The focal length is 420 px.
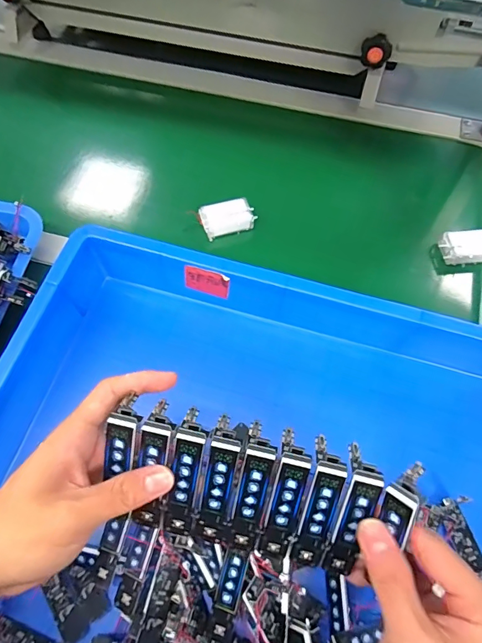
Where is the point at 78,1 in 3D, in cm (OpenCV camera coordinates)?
(-24.7, -48.6, 64.0)

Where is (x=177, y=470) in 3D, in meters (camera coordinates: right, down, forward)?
(-0.038, 0.088, 0.247)

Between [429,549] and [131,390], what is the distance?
0.192m

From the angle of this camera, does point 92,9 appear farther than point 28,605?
Yes

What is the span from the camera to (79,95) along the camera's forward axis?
817 millimetres

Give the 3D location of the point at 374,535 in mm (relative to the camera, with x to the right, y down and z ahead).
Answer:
(73, 117, 230)

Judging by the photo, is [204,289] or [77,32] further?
[77,32]

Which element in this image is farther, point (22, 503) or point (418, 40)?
point (418, 40)

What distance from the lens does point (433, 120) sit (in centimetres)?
59.1

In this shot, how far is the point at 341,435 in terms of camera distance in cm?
41.9

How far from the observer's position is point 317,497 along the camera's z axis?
0.794 feet

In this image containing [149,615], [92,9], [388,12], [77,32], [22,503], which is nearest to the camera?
[22,503]

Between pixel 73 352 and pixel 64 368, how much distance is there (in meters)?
0.019

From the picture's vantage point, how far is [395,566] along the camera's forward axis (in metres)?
0.220

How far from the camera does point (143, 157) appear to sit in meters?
0.950

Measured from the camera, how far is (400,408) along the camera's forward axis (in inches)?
16.02

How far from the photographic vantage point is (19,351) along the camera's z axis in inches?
14.06

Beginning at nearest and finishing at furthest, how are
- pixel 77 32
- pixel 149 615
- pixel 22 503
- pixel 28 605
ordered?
pixel 22 503
pixel 149 615
pixel 28 605
pixel 77 32

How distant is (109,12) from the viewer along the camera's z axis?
25.95 inches

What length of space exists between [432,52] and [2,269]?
562 mm

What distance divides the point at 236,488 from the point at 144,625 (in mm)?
145

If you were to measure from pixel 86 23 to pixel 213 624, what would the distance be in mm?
829

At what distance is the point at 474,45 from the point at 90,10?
0.560m
